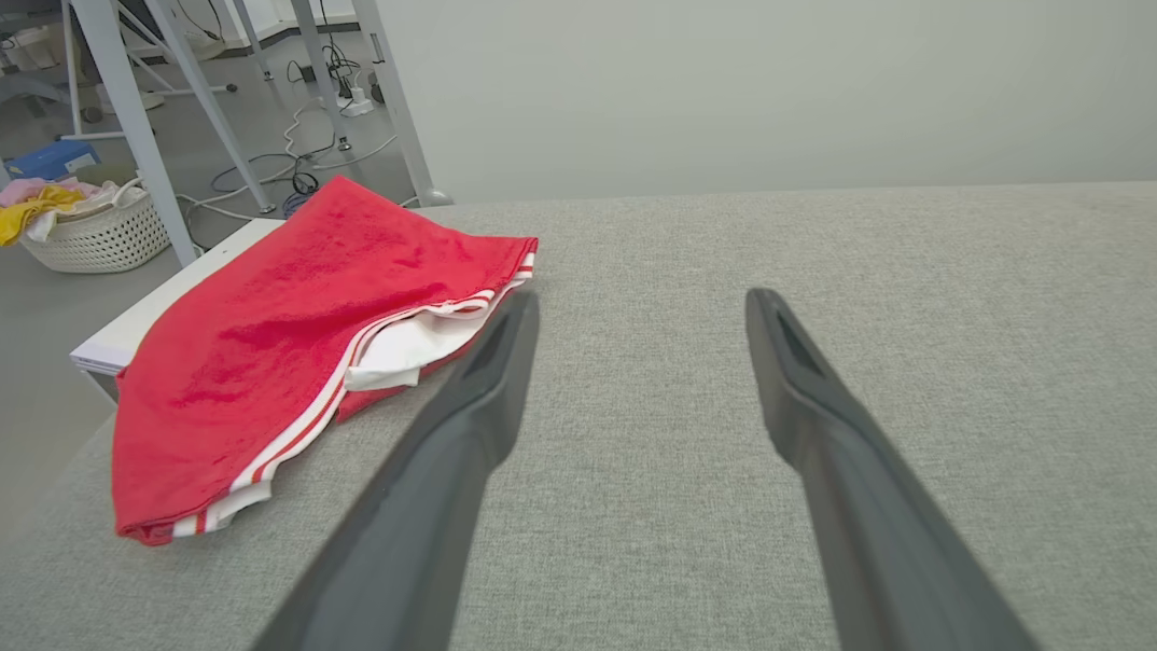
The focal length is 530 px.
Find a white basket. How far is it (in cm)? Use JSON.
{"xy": [110, 238], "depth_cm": 102.9}
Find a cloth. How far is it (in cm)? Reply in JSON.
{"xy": [229, 382], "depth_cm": 26.4}
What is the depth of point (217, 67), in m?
2.387
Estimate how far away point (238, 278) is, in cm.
29.6
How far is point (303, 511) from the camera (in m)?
0.240
